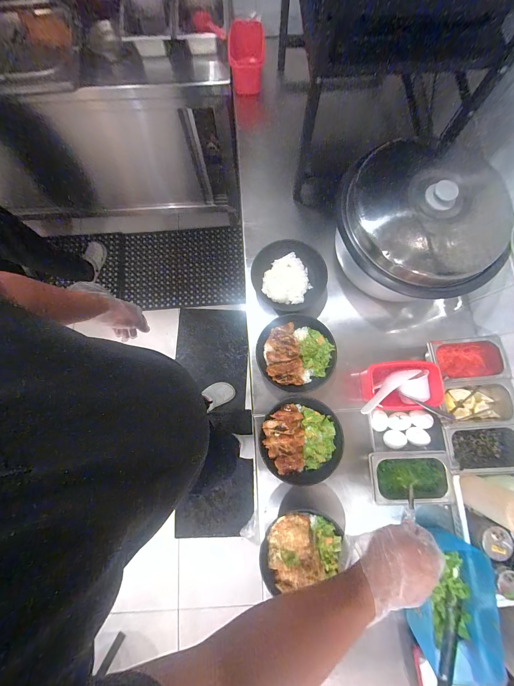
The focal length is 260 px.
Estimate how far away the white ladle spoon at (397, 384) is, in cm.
57.2
